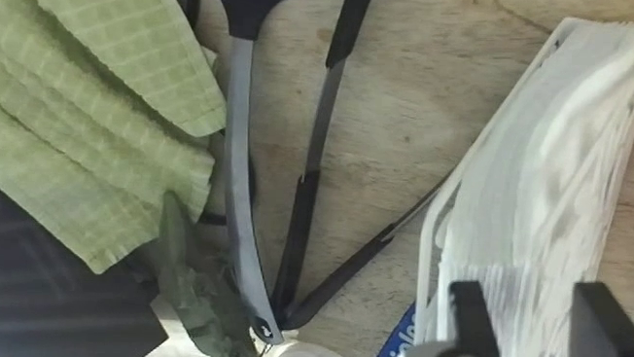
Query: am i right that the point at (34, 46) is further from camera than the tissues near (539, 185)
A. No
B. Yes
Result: B. Yes
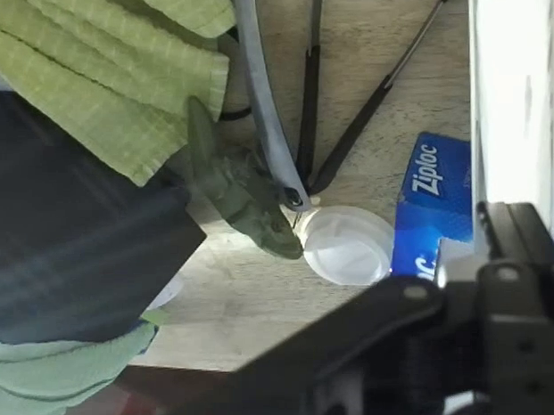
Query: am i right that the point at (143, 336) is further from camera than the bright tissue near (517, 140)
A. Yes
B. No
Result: A. Yes
